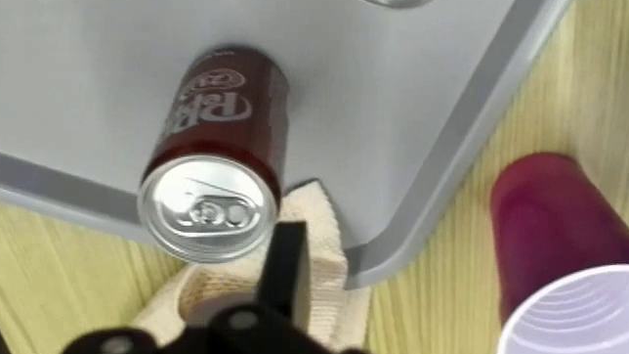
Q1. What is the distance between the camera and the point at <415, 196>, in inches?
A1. Estimated at 15.8 inches.

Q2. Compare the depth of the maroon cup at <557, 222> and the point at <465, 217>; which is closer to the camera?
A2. The nearer one is the maroon cup at <557, 222>.

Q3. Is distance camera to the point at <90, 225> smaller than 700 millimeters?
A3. Yep

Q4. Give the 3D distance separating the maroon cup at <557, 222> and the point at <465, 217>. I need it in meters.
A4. approx 0.094 meters

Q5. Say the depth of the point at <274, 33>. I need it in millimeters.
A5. It's 356 millimeters away.

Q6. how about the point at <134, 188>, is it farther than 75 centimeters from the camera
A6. Nope

